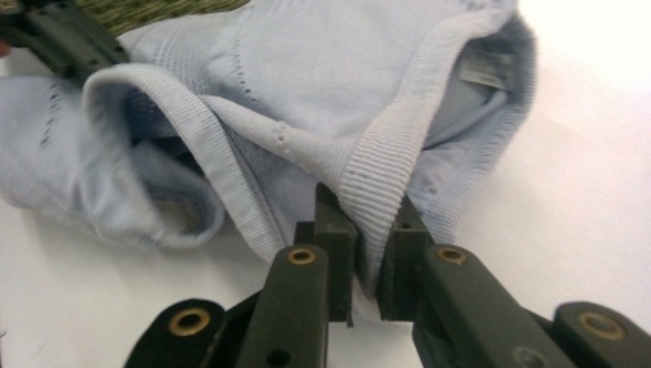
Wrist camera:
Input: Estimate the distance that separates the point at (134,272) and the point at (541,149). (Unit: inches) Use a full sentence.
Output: The 3D distance between the point at (134,272) and the point at (541,149) comes to 9.6in.
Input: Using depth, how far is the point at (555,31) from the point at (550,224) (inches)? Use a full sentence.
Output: The distance separating the point at (555,31) and the point at (550,224) is roughly 7.4in.
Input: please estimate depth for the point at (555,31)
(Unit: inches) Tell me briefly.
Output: The depth at the point at (555,31) is 10.6in.
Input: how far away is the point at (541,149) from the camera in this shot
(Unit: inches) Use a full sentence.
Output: Seen from the camera, the point at (541,149) lies at a depth of 7.9in.
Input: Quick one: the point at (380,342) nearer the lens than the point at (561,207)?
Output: yes
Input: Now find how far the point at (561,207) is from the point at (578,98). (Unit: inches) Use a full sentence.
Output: The point at (561,207) lies at a distance from the point at (578,98) of about 3.7in.
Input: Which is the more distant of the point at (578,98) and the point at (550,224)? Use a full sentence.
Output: Out of the point at (578,98) and the point at (550,224), the one further from the camera is the point at (578,98).
